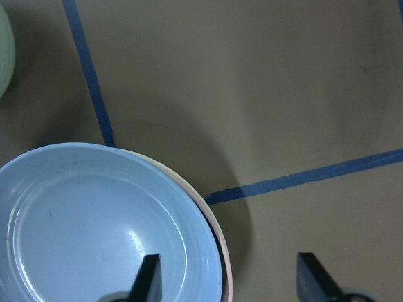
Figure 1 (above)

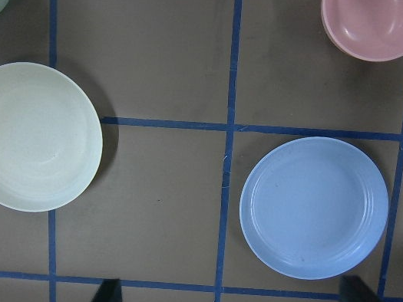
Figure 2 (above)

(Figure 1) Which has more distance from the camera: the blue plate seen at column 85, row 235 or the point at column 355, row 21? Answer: blue plate seen at column 85, row 235
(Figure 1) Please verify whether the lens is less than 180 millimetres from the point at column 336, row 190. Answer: no
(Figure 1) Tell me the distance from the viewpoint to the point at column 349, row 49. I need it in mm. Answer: 234
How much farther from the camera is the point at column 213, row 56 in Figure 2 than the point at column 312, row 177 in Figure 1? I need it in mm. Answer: 227
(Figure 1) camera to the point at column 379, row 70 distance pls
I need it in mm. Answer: 233
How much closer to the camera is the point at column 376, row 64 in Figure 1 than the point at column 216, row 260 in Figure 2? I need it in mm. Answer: 284
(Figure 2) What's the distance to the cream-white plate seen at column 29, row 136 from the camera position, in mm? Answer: 487
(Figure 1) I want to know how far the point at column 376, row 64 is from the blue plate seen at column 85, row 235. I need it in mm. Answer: 266
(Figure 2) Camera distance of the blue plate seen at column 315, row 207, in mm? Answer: 500
